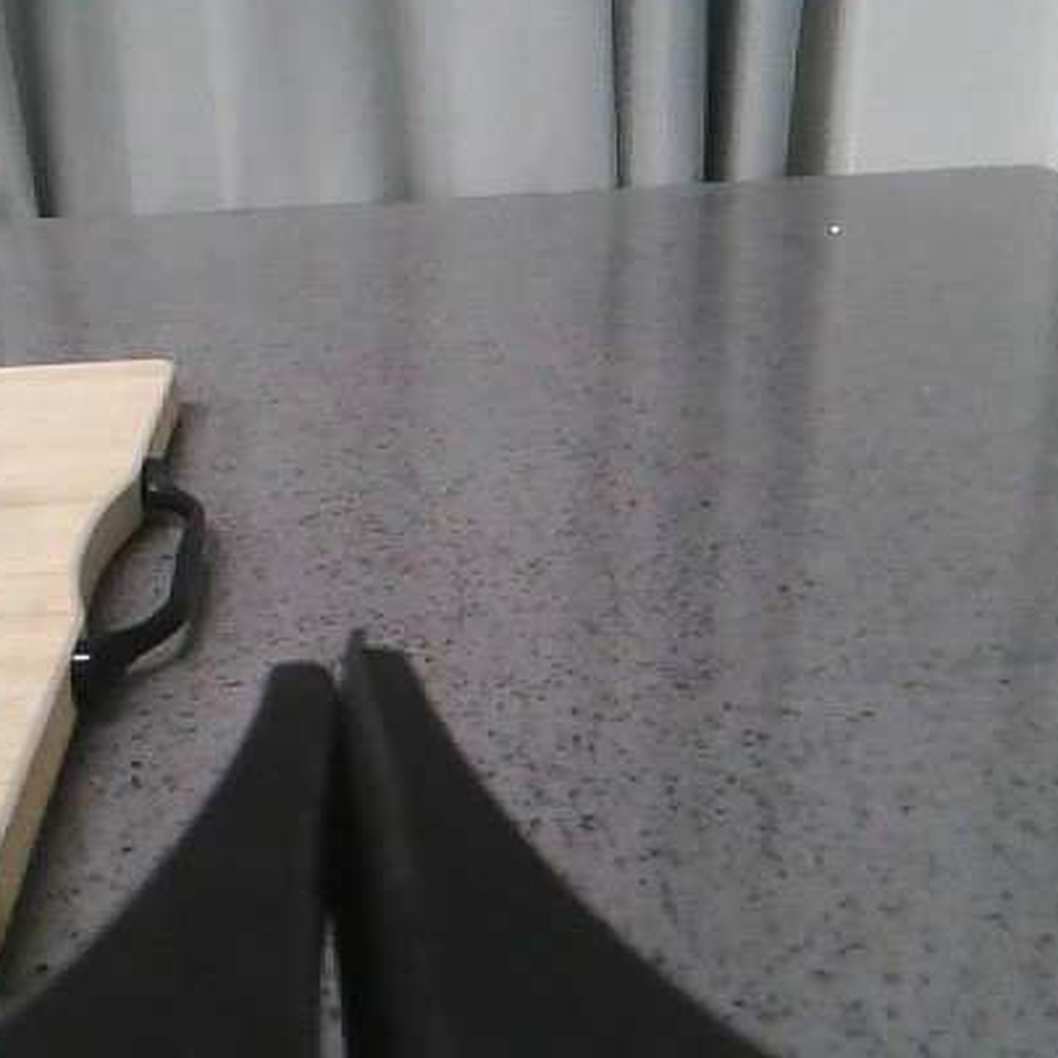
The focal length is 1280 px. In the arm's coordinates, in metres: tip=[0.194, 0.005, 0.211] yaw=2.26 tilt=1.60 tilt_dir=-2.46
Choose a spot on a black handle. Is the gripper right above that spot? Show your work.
Black handle: pixel (111, 652)
Spot straight below the gripper: below the image
Error right in the image ≈ -0.061 m
Error up in the image ≈ 0.156 m
Image right, in the arm's axes = (cos(yaw), sin(yaw)) = (cos(2.26), sin(2.26)) = (-0.636, 0.772)
Image up, in the arm's axes = (-sin(yaw), cos(yaw)) = (-0.772, -0.636)
Move = error right × image right + error up × image up = -0.061 × (-0.636, 0.772) + 0.156 × (-0.772, -0.636) = (-0.082, -0.146) m
Goal = tip + move = (0.194, 0.005) + (-0.082, -0.146) = (0.112, -0.141) m
Distance to move = √((-0.082)² + (-0.146)²) = 0.167 m
Lined up (within 0.02 m)? 0.167 ≥ 0.02, so no
